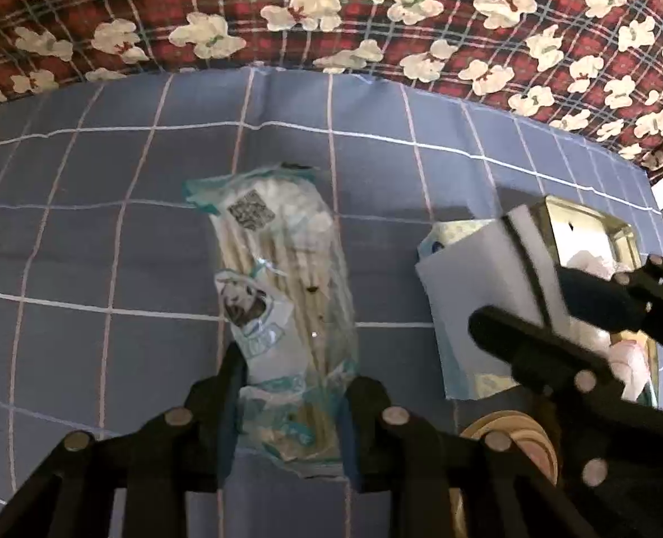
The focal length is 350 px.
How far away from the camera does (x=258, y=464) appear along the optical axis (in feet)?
0.669

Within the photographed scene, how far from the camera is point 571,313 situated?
11.1cm

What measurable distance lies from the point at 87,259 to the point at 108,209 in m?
0.048

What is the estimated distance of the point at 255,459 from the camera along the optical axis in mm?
205

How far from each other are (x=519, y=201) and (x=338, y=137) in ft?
0.706

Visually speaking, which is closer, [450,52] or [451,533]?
[451,533]

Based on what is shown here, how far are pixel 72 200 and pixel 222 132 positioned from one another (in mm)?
156

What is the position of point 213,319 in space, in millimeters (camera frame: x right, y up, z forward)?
(-84, -37, 233)

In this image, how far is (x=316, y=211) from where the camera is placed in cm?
10.8

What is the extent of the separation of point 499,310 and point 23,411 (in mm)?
316

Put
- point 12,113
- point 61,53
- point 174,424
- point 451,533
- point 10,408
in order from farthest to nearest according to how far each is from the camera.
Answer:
point 12,113 > point 61,53 > point 10,408 > point 174,424 > point 451,533

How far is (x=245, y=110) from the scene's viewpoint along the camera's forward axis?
0.305 meters

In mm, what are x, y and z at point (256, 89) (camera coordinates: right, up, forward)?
(-74, 189, 318)

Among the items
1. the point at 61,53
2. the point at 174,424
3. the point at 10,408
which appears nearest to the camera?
the point at 174,424

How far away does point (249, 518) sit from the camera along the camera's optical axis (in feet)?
0.616

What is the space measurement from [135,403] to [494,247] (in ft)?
0.774

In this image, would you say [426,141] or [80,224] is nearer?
[80,224]

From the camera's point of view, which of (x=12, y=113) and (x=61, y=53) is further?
(x=12, y=113)

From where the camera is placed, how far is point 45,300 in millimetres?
204

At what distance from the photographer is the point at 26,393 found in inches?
6.86

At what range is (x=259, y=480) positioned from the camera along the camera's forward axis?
0.200 metres

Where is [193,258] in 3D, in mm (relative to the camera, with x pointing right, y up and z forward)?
(-104, 8, 245)

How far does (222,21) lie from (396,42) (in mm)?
182
